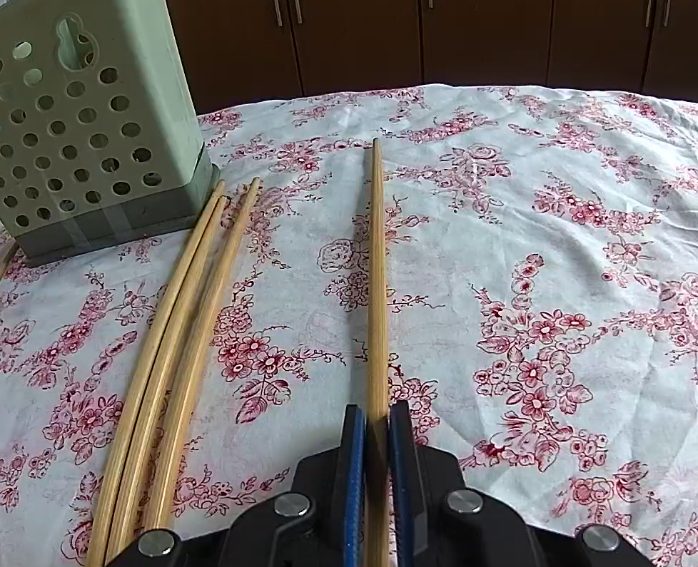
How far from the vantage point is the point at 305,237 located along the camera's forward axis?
0.649 feet

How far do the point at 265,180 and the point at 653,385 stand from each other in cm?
21.0

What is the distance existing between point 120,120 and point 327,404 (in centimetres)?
15.2

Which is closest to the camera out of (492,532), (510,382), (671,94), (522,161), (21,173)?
(492,532)

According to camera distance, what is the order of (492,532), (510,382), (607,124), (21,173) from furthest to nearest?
(607,124), (21,173), (510,382), (492,532)

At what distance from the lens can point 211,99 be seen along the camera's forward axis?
131.1 centimetres

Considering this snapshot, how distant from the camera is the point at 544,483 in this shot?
10.8 cm

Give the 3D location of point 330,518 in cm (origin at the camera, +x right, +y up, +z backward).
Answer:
(-0.4, -4.2, -7.1)

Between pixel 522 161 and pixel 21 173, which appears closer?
pixel 21 173

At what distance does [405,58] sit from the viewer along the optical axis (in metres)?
1.229

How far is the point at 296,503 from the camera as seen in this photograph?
0.239 feet

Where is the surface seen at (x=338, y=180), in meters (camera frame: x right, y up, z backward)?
(-0.006, 0.054, -0.228)

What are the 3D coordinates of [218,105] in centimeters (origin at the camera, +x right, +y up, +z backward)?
(-43.3, 58.9, -132.7)

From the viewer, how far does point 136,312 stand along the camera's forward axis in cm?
17.8

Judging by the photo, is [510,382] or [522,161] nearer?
[510,382]

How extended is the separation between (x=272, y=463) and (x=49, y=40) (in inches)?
7.41

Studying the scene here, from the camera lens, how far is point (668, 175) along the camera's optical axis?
0.208 m

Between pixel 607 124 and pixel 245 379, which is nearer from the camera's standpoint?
pixel 245 379

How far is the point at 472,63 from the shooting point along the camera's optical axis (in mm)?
1228

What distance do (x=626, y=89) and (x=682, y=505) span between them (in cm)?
161.6

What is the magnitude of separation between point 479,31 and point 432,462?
4.549 feet

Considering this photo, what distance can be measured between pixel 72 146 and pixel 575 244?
23.7cm

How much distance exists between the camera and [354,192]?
21.9 cm
